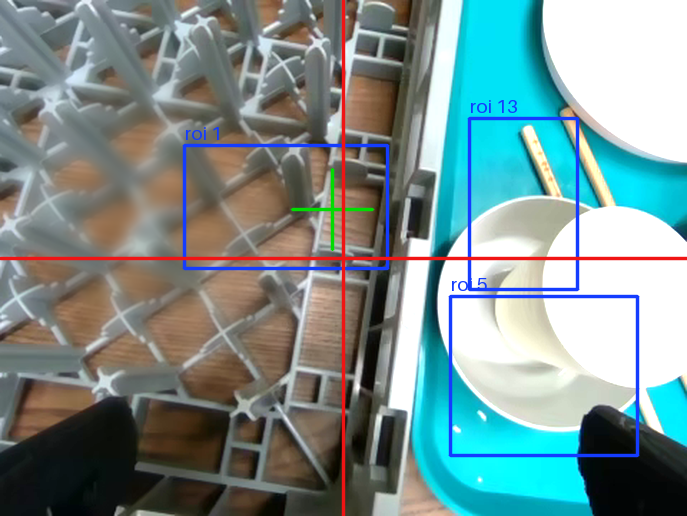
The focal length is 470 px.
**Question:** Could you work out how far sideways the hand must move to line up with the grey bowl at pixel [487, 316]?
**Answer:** Right: 7.7 centimetres

